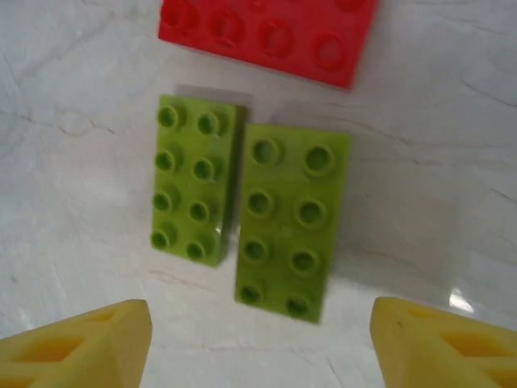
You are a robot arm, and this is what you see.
> Tell me whether the red lego at (271, 33) needs to go down or up in the image to reach the lime green legos.
Down
> Is one of the lime green legos thinner than 5cm across?
Yep
